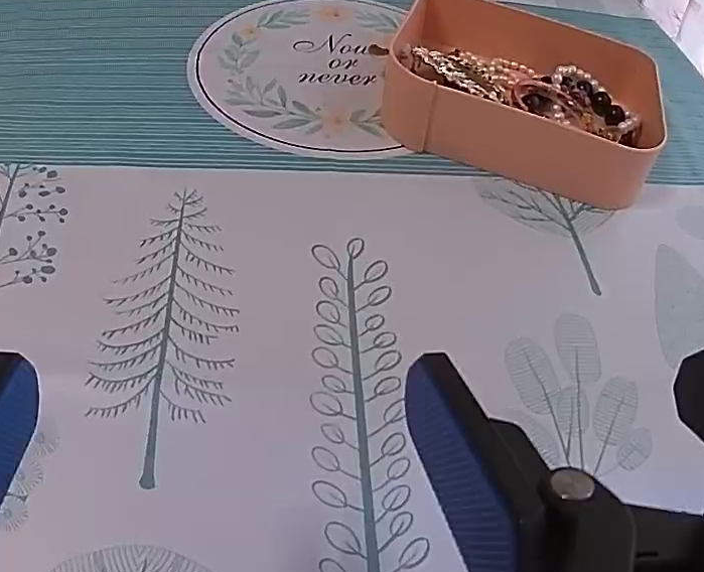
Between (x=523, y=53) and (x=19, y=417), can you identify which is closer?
(x=19, y=417)

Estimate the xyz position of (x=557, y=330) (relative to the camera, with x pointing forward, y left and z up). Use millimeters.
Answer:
(292, -101, -24)

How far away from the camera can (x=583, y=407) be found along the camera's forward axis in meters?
0.268

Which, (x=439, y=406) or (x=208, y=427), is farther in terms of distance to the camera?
(x=208, y=427)

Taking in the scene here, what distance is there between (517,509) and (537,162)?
0.945 feet

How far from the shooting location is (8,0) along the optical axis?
44.0 cm

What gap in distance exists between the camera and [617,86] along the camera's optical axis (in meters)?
0.407

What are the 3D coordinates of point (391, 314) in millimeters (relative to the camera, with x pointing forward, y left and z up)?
(288, -18, -13)

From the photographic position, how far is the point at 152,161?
1.093 feet

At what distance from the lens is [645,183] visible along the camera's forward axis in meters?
0.367

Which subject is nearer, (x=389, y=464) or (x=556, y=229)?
(x=389, y=464)

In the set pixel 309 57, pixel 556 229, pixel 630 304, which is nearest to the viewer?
pixel 630 304

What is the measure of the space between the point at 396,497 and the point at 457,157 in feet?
0.664

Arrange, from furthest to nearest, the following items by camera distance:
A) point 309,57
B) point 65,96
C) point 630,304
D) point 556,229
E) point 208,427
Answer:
point 309,57 → point 65,96 → point 556,229 → point 630,304 → point 208,427

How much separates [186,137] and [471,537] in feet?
1.018

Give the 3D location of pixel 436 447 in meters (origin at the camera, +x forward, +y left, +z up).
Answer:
(0.109, -0.016, -0.029)

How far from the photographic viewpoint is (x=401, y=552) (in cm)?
22.3

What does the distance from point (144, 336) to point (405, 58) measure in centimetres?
24.2

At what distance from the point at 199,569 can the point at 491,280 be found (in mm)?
190

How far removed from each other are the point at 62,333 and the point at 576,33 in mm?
376

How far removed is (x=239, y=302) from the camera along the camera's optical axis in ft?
0.928

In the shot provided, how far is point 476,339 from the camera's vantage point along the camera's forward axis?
0.285m

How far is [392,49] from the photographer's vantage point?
33.9 centimetres
